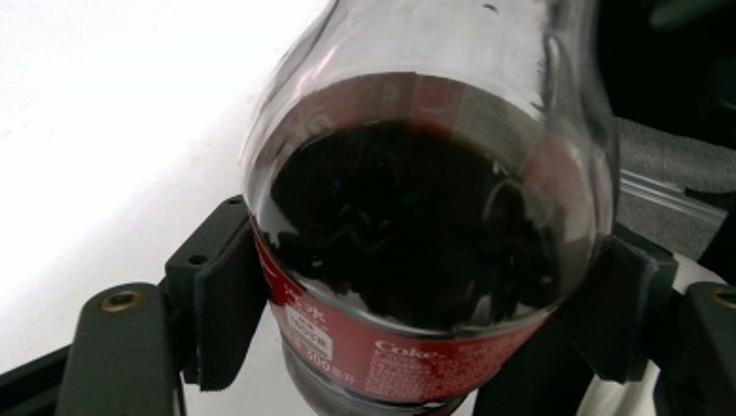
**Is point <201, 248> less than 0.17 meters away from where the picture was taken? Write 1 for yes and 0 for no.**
1

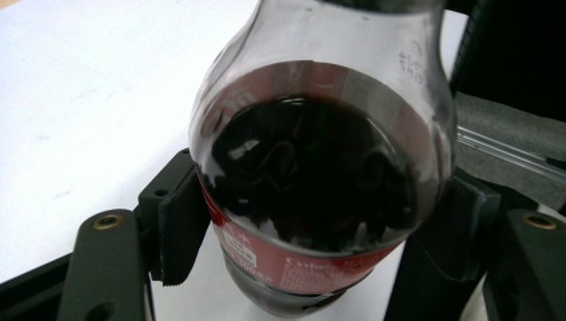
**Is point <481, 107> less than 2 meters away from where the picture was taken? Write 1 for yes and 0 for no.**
1

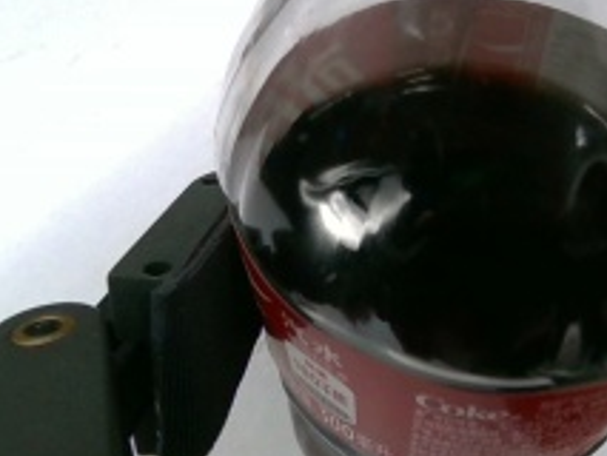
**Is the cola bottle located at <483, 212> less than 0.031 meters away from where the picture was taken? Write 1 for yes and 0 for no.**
0

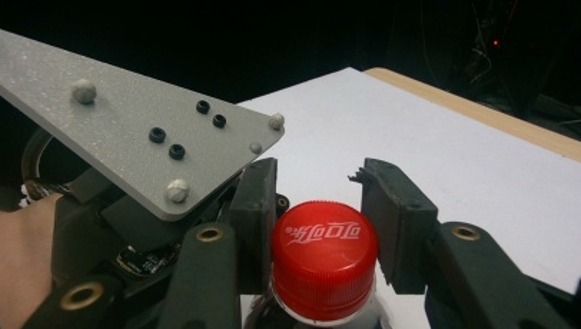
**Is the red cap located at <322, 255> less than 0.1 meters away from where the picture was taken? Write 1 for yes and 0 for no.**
1

